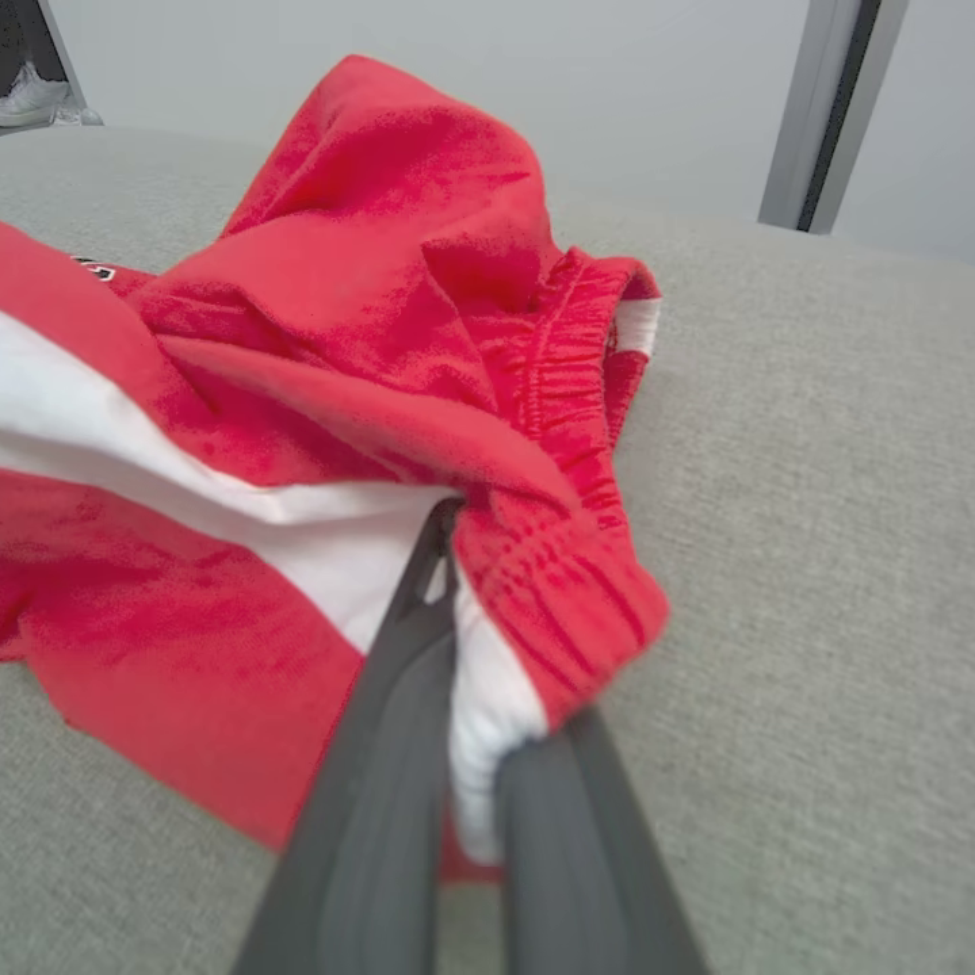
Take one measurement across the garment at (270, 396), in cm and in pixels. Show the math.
Actual size ≈ 16.0 cm
Edge pixels: (62, 712), (464, 105)
Size in pixels = √((464 − 62)² + (712 − 105)²) = 728 px
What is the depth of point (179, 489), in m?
0.115
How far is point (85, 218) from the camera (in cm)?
34.2
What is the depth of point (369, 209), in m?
0.157
